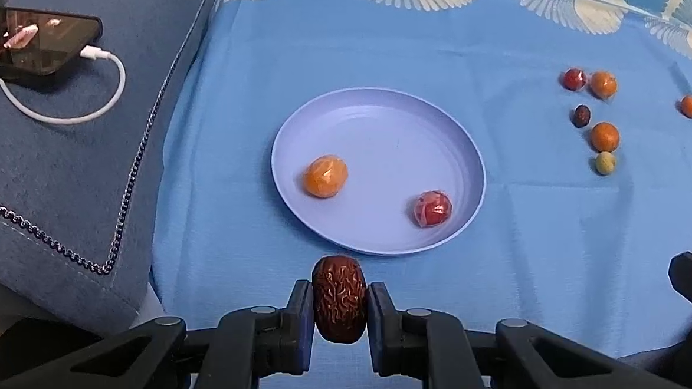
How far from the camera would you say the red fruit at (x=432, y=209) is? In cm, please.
Around 36.8 cm.
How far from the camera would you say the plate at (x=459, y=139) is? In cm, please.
Around 42.8 cm.
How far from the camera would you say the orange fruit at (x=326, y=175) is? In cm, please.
Around 37.6 cm.
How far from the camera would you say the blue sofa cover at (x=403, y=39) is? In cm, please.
Around 55.9 cm.
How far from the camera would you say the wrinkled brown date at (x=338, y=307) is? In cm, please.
Around 13.0 cm.
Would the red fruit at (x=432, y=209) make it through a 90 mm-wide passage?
Yes.
